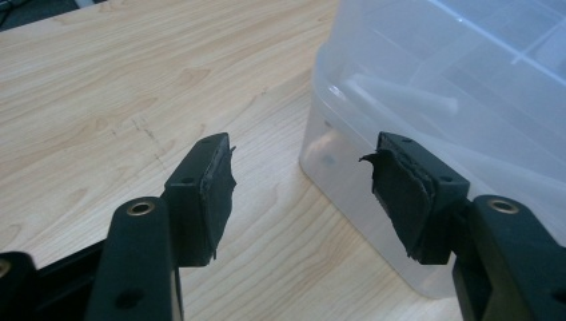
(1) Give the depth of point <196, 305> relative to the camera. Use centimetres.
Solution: 21
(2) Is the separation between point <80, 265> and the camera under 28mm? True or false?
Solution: false
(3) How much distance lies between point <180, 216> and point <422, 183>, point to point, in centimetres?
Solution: 7
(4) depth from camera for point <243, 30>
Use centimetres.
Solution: 37
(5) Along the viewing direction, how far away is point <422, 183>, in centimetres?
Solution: 8
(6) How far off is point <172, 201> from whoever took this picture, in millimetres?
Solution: 77
